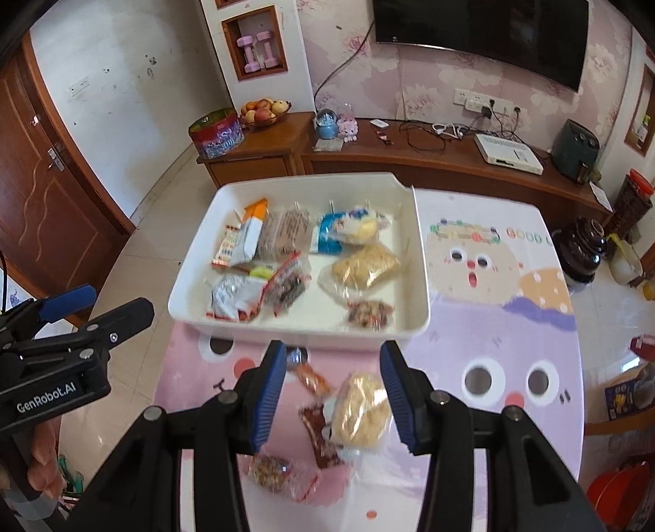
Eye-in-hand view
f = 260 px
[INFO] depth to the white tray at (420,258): 11.4 inches
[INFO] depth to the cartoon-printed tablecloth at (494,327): 11.8 inches
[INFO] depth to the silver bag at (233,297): 12.5 inches
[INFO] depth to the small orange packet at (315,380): 11.4 inches
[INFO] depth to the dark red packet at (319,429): 10.0 inches
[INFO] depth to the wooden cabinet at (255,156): 40.5 inches
